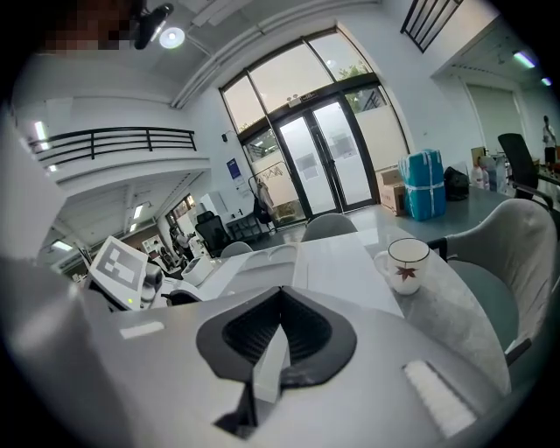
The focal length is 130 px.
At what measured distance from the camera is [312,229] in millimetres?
744

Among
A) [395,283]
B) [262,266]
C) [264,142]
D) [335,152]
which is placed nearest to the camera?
[395,283]

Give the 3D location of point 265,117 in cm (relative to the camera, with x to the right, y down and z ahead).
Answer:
(-36.6, -227.3, 241.4)

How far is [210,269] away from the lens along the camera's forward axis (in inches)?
26.14

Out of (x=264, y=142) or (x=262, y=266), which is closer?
(x=262, y=266)

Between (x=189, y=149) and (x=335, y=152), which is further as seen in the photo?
(x=189, y=149)

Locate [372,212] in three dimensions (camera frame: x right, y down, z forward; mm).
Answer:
(1666, -188, 2171)

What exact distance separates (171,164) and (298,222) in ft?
10.242

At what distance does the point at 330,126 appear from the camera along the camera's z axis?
2.150m

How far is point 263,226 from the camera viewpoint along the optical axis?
3.191 meters

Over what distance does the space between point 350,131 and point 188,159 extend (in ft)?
11.550

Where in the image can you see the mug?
(404, 263)

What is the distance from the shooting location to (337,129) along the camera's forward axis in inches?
83.95

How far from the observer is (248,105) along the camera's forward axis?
2443mm

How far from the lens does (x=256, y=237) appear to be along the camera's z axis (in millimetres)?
3025

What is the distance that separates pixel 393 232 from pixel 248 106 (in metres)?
3.649

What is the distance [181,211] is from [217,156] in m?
2.983

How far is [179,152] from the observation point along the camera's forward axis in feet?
7.472
